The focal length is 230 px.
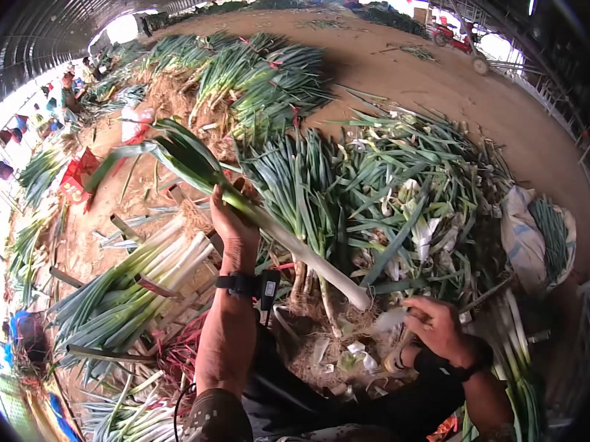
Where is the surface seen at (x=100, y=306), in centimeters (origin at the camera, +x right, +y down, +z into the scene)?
(-71.4, 31.9, 55.6)

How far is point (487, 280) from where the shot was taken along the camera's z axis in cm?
74.7

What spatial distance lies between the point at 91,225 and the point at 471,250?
89.83 inches

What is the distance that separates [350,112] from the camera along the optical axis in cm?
144.5

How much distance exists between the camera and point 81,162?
1208 mm

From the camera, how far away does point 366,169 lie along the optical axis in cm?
102.2

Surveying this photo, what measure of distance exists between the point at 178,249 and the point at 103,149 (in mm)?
1955

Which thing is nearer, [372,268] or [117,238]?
[372,268]

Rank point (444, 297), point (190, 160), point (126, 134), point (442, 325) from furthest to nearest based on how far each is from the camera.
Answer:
1. point (126, 134)
2. point (444, 297)
3. point (190, 160)
4. point (442, 325)

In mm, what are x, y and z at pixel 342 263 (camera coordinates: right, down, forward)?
(193, 171, 890)

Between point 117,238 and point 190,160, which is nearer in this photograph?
point 190,160

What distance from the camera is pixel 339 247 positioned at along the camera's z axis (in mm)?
890

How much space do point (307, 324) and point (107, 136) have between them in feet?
8.674

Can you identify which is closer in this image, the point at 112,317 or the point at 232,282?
the point at 232,282

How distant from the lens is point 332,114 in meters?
1.458

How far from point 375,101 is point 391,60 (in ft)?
4.814

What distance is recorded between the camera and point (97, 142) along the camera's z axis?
1728 mm

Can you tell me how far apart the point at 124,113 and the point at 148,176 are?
824mm

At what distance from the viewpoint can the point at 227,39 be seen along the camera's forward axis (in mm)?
1699

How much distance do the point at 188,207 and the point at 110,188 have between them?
114.6 cm

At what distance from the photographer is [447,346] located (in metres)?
0.251

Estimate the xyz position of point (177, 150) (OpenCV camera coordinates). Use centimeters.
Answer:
(-25.1, -15.2, 42.2)

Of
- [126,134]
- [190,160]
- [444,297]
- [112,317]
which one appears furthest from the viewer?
[126,134]
